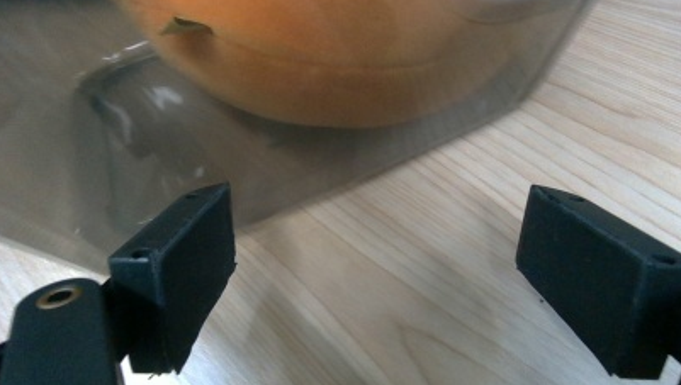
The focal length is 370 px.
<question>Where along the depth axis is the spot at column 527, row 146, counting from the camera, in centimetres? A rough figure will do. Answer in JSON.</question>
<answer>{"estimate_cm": 14}</answer>
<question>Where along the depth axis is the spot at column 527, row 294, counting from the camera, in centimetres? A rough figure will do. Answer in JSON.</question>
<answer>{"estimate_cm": 11}</answer>
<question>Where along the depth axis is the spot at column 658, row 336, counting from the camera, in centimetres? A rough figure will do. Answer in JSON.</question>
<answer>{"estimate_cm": 6}</answer>
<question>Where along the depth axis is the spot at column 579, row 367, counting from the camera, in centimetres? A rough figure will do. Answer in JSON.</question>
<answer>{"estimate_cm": 10}</answer>
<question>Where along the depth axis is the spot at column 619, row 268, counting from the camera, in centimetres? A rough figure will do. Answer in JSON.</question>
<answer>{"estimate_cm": 7}</answer>
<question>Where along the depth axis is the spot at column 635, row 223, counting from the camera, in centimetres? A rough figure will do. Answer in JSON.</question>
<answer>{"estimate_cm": 12}</answer>
